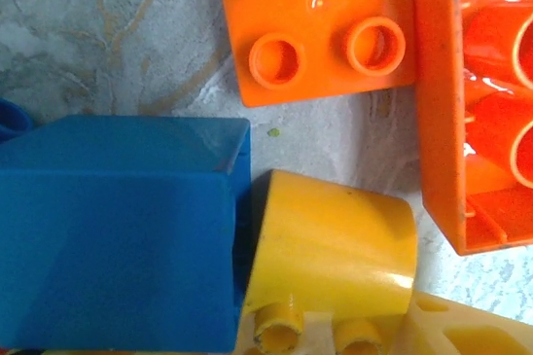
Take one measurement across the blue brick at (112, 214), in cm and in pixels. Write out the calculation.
Actual size ≈ 4.1 cm
Opposite edges: (110, 348), (114, 117)
Apparent size = sqrt((114 - 110)^2 + (348 - 117)^2) = 231 px
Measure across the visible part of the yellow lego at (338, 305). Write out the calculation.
Actual size ≈ 3.0 cm
Opposite edges: (249, 284), (399, 320)
Apparent size = sqrt((399 - 249)^2 + (320 - 284)^2) = 154 px
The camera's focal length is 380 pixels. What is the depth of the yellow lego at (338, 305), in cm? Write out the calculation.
Distance = focal length * actual size / apparent size = 380 * 3.0 / 154 = 7.4 cm
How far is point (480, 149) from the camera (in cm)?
7.0
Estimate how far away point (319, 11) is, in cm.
6.2
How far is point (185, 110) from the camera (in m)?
0.079
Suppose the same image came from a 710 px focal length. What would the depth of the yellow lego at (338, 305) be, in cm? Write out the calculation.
Distance = focal length * actual size / apparent size = 710 * 3.0 / 154 = 13.8 cm
